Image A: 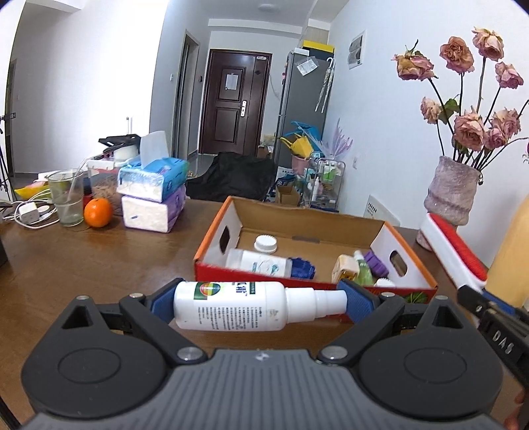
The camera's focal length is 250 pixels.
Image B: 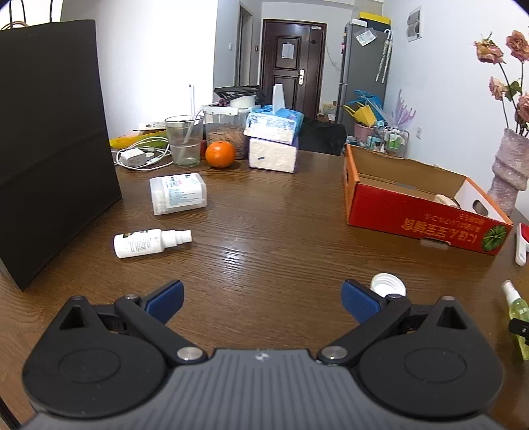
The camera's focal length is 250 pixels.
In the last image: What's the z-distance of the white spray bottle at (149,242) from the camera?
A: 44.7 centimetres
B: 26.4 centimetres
B: 26.4 centimetres
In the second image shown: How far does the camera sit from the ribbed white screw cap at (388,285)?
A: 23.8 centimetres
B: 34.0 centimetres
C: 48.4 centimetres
A: 23.8 centimetres
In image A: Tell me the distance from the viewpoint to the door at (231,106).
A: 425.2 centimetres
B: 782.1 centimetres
A: 425.2 centimetres
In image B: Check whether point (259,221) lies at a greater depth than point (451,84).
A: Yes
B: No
B: No
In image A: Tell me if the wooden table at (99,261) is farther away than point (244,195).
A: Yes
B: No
B: No
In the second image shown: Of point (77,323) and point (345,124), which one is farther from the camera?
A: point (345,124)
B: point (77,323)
A: point (345,124)
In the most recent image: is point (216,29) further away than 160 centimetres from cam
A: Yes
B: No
A: Yes
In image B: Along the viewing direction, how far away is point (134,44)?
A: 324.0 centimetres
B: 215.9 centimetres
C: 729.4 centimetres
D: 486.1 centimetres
B: 215.9 centimetres
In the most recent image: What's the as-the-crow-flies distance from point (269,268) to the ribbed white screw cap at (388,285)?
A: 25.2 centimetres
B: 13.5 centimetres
B: 13.5 centimetres
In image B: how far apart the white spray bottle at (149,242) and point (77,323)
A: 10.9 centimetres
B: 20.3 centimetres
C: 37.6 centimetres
B: 20.3 centimetres
